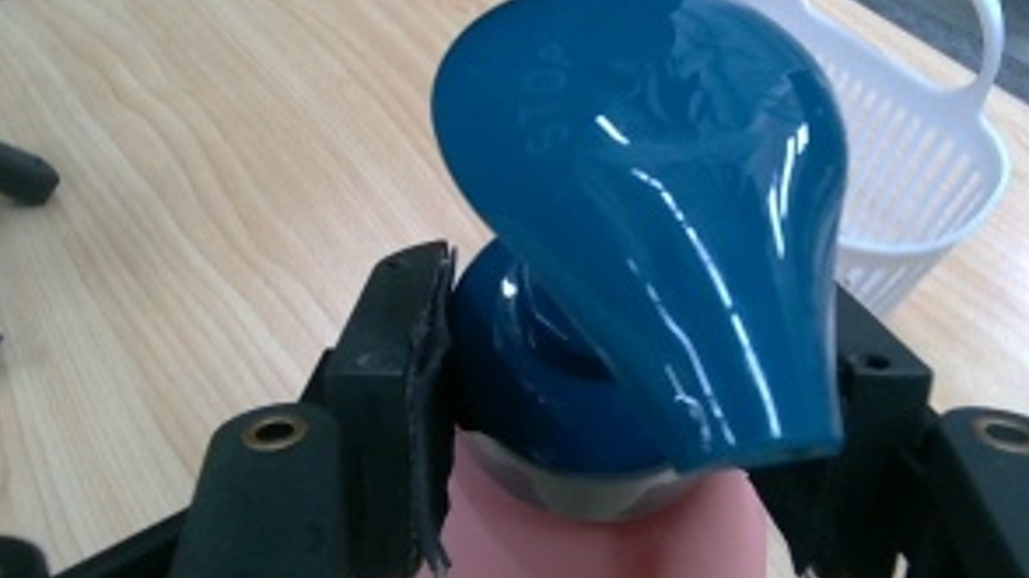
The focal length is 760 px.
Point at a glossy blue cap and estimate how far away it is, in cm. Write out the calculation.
Pixel: (635, 113)
Edge pixels: (562, 306), (830, 102)
Apparent size = √((830 − 562)² + (306 − 102)²) = 337 px
Real size ≈ 3.0 cm
Depth = focal length × real size / apparent size = 760 × 3.0 / 337 = 6.8 cm
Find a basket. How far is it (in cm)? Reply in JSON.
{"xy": [929, 159], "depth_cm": 28.5}
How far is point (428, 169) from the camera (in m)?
0.371
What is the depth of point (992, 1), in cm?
24.1
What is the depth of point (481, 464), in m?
0.096
